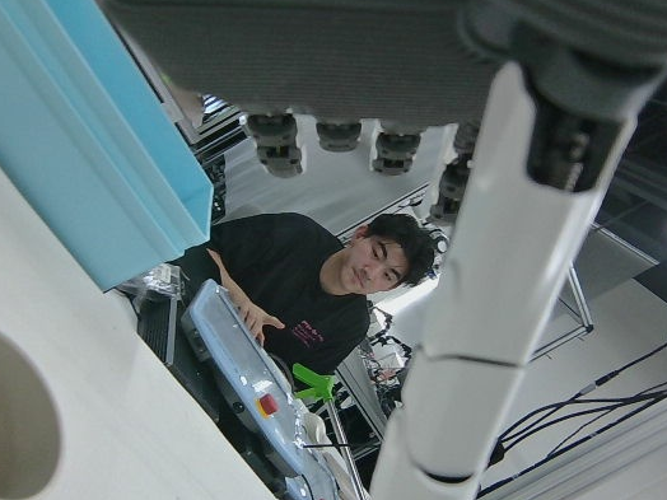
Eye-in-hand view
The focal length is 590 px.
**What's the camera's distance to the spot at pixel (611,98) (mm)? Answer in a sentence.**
The spot at pixel (611,98) appears at a camera distance of 68 mm.

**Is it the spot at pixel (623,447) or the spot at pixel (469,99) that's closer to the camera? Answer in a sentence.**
Between the spot at pixel (469,99) and the spot at pixel (623,447), the nearer to the camera turns out to be the spot at pixel (469,99).

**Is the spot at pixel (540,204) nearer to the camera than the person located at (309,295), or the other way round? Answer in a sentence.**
Looking at the person located at (309,295) and the spot at pixel (540,204), the camera sits closer to the spot at pixel (540,204).

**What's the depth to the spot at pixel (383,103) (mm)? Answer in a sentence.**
From where the picture was taken, the spot at pixel (383,103) is about 92 mm away.

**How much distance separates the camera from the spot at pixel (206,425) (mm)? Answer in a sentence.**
Relative to the camera, the spot at pixel (206,425) sits at a depth of 676 mm.

